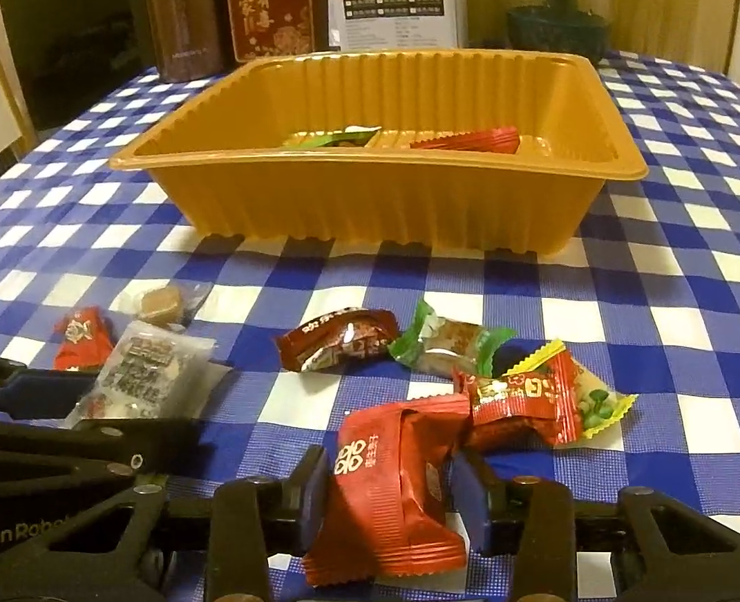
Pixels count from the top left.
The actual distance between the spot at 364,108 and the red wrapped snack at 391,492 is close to 0.34 meters.
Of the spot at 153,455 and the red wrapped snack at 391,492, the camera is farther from the spot at 153,455.
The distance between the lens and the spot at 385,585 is 0.13 meters.
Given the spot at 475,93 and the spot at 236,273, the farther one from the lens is the spot at 475,93.
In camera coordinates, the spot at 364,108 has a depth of 0.40 meters.
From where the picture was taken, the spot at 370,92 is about 0.39 meters away.
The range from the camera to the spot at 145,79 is 0.64 meters.
